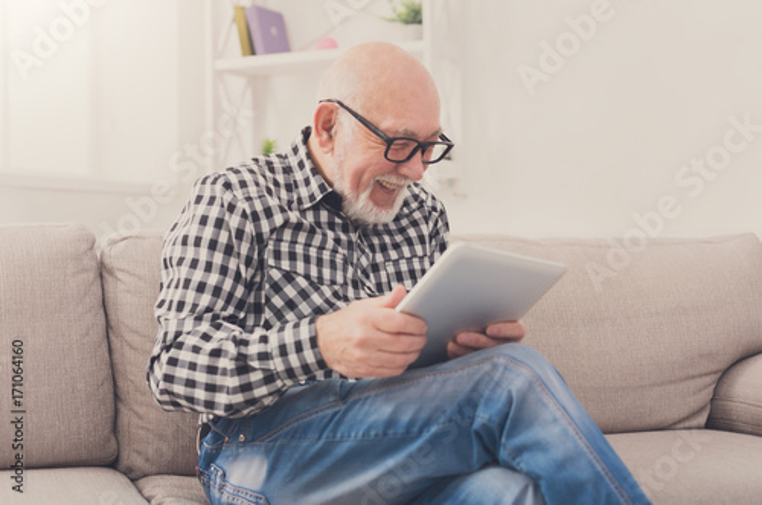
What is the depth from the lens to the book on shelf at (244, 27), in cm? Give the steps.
Opposite edges: (237, 5), (248, 56)
Physical span parallel to the image plane ≈ 18.6 cm
Apparent span = √((248 - 237)² + (56 - 5)²) = 52 px
Focal length ≈ 850 px
Depth = focal length · physical span / apparent span = 850 · 18.6 / 52 = 304.0 cm
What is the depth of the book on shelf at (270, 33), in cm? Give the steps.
Opposite edges: (260, 6), (271, 54)
Physical span parallel to the image plane ≈ 17.4 cm
Apparent span = √((271 - 260)² + (54 - 6)²) = 49 px
Depth = focal length · physical span / apparent span = 850 · 17.4 / 49 = 301.8 cm
